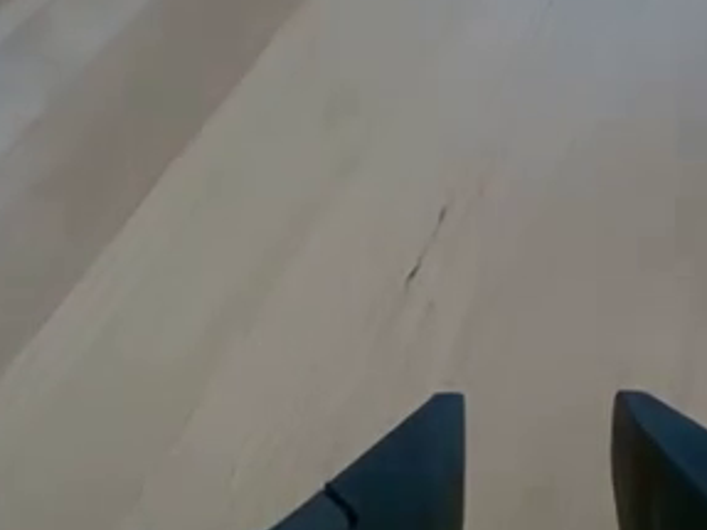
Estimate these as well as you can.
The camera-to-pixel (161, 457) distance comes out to 17 cm.
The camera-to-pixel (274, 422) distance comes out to 17 cm.
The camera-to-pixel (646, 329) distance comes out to 16 cm.
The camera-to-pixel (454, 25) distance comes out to 22 cm.
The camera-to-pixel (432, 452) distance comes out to 8 cm.
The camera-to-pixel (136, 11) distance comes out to 25 cm.
